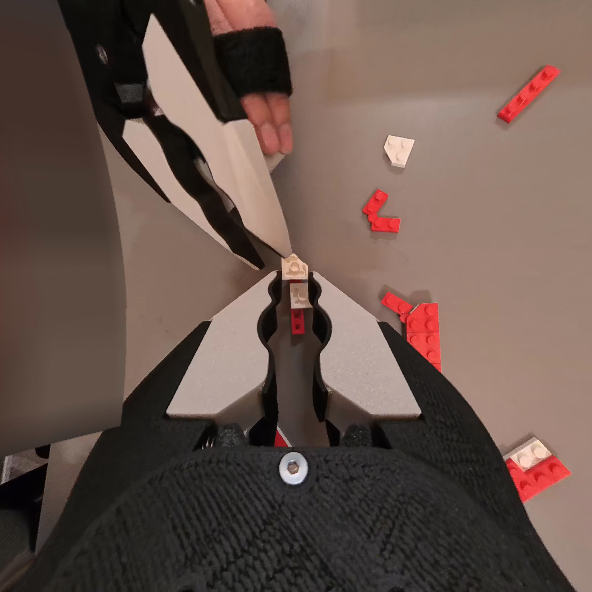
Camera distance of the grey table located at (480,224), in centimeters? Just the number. 14.0
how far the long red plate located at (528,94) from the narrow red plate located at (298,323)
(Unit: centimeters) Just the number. 18.0
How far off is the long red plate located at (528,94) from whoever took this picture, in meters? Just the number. 0.135
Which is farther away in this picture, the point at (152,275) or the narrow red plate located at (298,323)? point at (152,275)
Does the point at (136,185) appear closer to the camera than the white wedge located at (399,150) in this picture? Nope.
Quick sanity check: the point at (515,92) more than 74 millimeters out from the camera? Yep.
